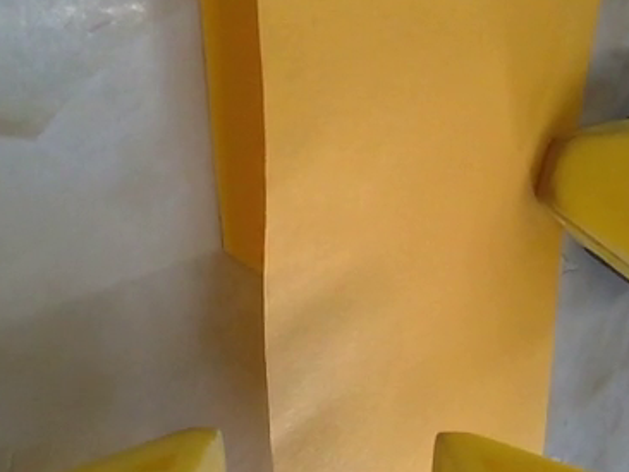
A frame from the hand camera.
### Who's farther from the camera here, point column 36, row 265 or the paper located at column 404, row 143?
Farther: the paper located at column 404, row 143

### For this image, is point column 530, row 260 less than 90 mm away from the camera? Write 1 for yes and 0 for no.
0

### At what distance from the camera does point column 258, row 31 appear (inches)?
The depth is 3.4 in.

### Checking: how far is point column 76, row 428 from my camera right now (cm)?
8.8 cm.

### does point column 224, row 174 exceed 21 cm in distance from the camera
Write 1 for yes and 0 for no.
0

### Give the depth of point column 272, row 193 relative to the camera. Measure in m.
The camera is 0.096 m from point column 272, row 193.

